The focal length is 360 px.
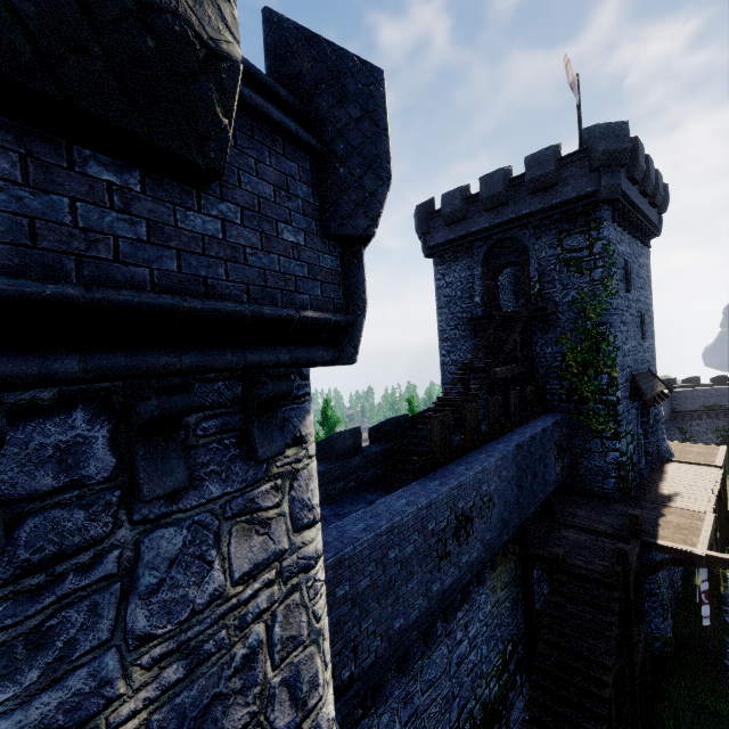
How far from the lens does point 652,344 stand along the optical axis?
74.4ft

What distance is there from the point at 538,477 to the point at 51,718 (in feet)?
50.7

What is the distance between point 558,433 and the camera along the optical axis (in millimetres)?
16938

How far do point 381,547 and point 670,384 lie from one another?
5746 cm

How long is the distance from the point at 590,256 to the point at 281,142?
60.4ft

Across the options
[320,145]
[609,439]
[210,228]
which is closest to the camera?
[210,228]

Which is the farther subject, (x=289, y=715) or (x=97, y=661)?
(x=289, y=715)

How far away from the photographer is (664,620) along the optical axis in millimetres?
15359

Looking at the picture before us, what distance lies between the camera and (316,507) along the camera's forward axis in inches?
168

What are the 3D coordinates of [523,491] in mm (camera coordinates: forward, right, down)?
(13336, 5814, 4647)

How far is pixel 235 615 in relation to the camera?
3.20 meters

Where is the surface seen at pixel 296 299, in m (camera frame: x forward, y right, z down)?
(3.36, -0.62, -0.60)

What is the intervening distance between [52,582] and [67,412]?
997 mm

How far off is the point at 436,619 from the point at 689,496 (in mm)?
15773

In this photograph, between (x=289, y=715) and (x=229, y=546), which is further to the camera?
(x=289, y=715)

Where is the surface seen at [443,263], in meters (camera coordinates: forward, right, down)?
(23.22, 5.04, -6.42)

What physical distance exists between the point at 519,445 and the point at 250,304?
12789 mm

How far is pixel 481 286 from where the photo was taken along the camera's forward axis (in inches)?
843

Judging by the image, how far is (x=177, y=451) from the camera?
2.70 m

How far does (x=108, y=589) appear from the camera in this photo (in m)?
2.40

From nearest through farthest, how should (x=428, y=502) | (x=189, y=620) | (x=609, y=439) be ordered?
(x=189, y=620)
(x=428, y=502)
(x=609, y=439)

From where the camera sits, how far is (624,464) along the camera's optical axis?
17266mm

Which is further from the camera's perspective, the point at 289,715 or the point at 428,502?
the point at 428,502
